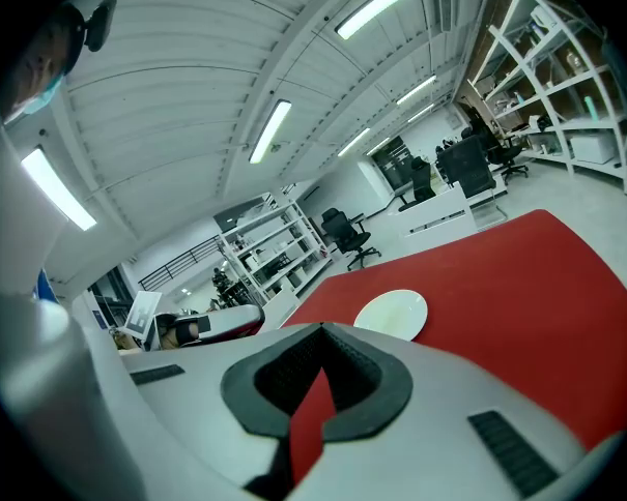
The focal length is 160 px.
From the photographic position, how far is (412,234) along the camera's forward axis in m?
0.686

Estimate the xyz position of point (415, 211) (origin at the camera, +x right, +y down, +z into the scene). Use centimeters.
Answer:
(47.1, -18.0, 63.5)

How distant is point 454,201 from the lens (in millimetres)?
495

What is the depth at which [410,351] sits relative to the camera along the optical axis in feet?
0.205

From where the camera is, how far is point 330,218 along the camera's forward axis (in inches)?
109.24

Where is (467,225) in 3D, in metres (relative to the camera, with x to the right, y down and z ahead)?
(0.654, -0.105, 0.490)

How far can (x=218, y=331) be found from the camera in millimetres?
137

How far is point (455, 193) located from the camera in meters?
0.478

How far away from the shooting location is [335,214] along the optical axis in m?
2.774

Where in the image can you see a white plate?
[392,312]

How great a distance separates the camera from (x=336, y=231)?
2.747m
